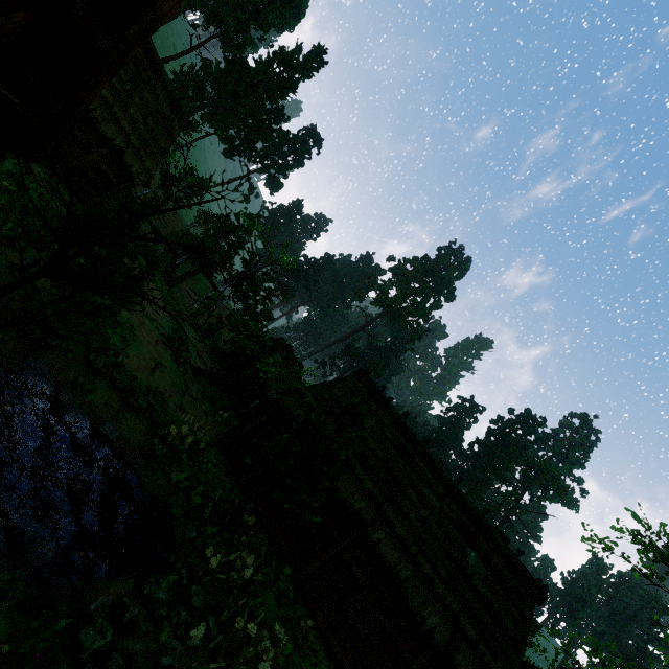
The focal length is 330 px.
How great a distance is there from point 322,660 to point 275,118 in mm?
68236

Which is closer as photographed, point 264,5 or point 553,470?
point 264,5

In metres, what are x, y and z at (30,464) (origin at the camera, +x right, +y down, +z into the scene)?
(-6.43, 2.76, 7.09)

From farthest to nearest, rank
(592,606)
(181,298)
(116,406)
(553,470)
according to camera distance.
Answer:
(592,606), (553,470), (181,298), (116,406)

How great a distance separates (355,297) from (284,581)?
61.8 metres

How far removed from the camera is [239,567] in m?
9.33

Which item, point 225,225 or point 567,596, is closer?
point 225,225

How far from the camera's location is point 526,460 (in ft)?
228

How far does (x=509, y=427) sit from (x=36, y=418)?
77.9 metres

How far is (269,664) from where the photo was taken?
7250mm

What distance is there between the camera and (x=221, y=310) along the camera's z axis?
59875mm

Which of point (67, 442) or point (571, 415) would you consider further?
point (571, 415)

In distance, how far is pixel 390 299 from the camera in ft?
235

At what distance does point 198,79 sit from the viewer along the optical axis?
1890 inches

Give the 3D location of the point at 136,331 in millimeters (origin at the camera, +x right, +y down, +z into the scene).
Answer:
(-8226, -109, 13891)

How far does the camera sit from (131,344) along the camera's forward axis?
42.5ft

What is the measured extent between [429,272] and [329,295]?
22827mm

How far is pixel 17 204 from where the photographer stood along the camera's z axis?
1068 cm

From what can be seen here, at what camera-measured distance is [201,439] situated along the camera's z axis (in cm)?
1288

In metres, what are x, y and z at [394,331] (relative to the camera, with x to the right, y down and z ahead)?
(14.04, -0.61, 78.12)

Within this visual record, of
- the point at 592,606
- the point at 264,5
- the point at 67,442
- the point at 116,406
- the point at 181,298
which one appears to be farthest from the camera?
the point at 592,606

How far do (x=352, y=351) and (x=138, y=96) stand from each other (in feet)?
191

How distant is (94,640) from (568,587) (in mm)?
101189
